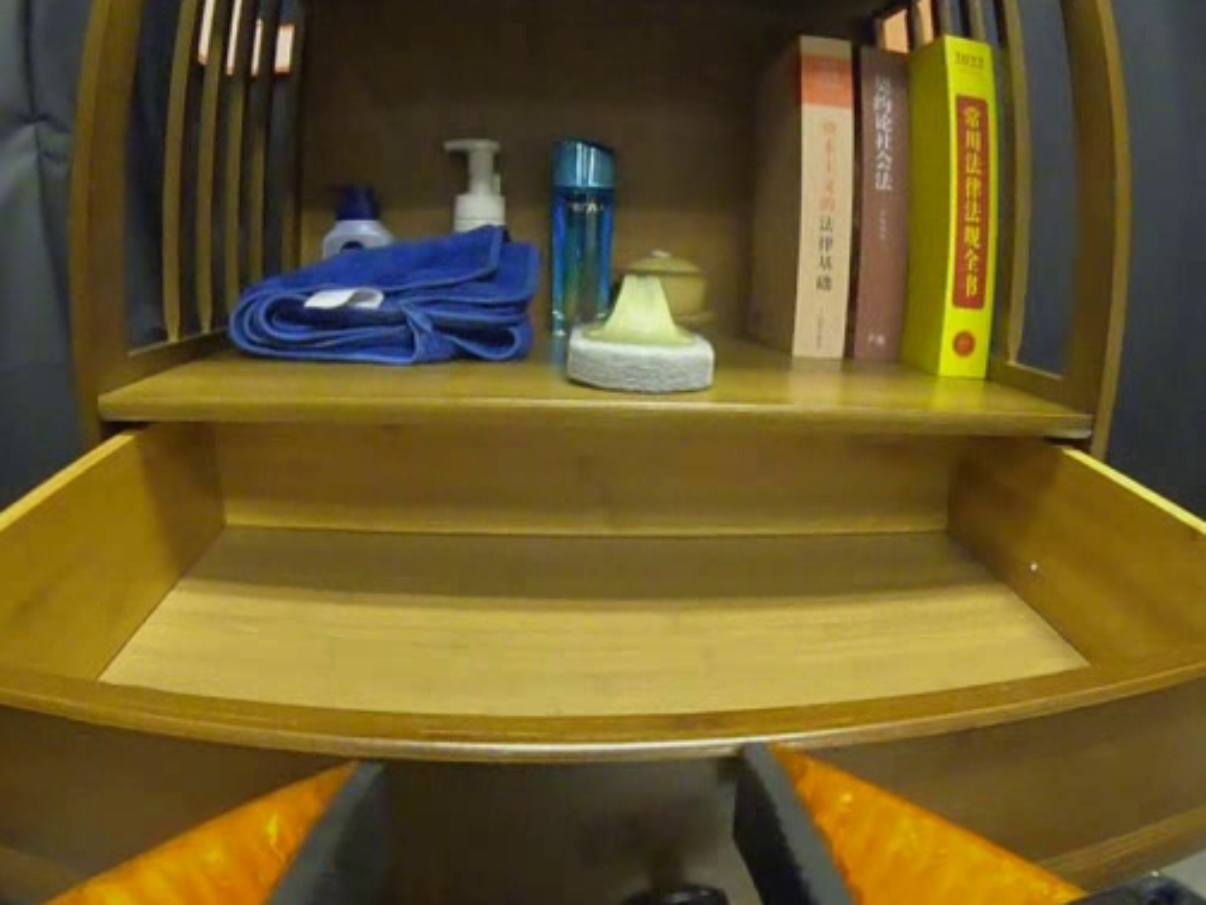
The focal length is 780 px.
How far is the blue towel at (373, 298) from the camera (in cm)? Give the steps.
Actual span ~ 18.9 cm
Edges: (237, 303), (531, 293)
Span in the image = sqrt((531 - 237)**2 + (303 - 293)**2) = 294 px
Distance = focal length * actual span / span in the image = 780 * 18.9 / 294 = 50.1 cm
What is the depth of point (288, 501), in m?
0.490
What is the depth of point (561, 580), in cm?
44.0
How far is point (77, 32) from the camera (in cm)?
79.7
